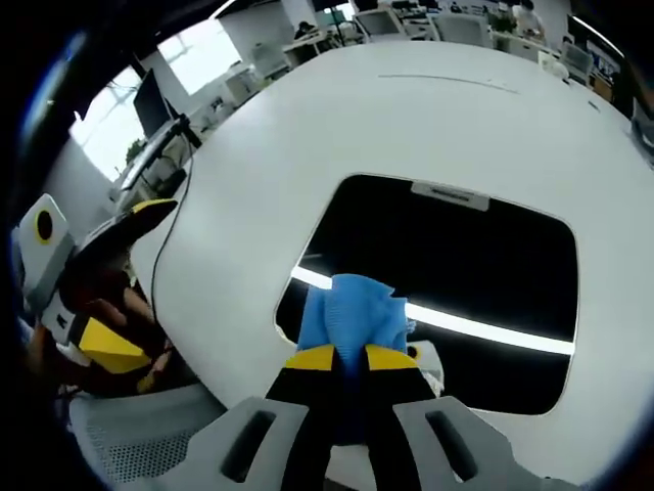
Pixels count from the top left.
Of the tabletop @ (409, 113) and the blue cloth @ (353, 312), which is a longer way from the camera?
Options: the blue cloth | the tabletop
the tabletop
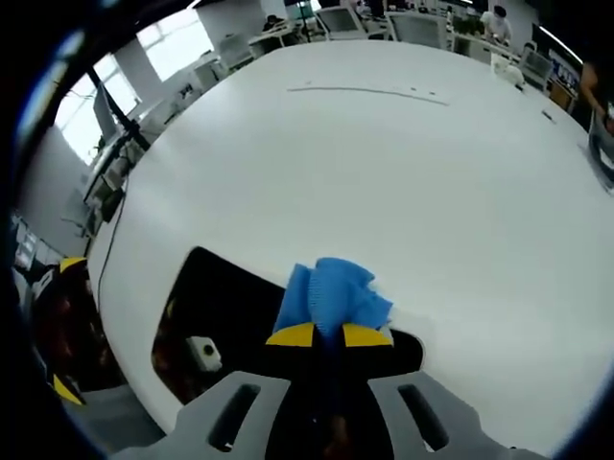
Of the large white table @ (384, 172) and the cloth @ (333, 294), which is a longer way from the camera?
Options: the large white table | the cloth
the large white table
